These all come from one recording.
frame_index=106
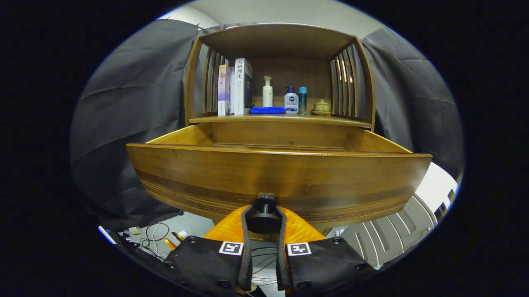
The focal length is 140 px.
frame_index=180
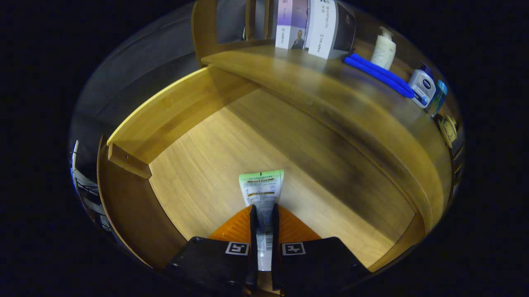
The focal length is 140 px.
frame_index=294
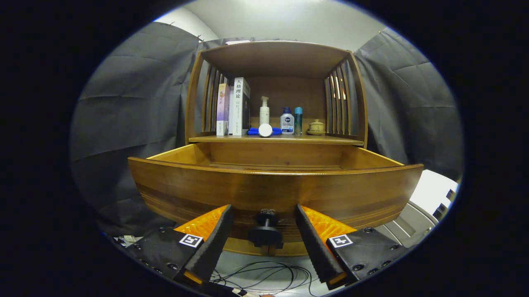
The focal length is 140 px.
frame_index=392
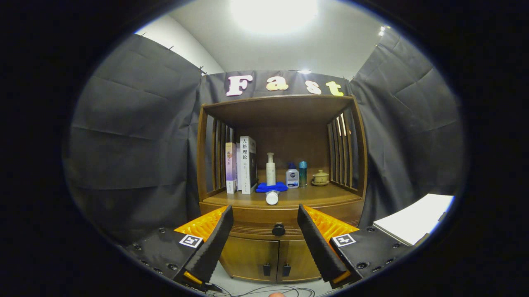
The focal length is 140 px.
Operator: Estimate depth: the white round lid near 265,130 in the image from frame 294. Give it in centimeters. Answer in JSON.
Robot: {"result_cm": 34.8}
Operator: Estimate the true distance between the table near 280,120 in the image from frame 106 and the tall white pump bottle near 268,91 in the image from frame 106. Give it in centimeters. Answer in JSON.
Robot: {"result_cm": 27.2}
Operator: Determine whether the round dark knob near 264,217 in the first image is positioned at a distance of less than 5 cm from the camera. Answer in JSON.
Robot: {"result": false}
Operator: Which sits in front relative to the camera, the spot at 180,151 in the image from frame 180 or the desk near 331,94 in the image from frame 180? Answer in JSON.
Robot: {"result": "desk near 331,94 in the image from frame 180"}
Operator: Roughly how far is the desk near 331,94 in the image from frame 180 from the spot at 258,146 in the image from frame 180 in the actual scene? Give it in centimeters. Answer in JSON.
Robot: {"result_cm": 12.6}
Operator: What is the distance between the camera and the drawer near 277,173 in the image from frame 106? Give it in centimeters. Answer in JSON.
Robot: {"result_cm": 14.1}
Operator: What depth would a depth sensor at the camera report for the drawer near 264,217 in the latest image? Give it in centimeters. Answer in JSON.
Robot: {"result_cm": 35.5}
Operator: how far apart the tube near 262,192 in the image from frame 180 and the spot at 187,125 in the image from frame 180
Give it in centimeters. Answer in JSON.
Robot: {"result_cm": 16.2}
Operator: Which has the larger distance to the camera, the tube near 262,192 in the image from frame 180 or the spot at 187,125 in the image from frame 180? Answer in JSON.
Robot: {"result": "spot at 187,125 in the image from frame 180"}
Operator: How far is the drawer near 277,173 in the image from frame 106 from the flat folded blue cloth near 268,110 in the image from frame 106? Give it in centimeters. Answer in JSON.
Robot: {"result_cm": 39.7}
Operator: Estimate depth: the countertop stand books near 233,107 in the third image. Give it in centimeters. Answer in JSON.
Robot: {"result_cm": 45.7}
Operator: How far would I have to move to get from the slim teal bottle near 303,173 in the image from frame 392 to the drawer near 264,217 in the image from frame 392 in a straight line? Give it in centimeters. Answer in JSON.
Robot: {"result_cm": 31.4}
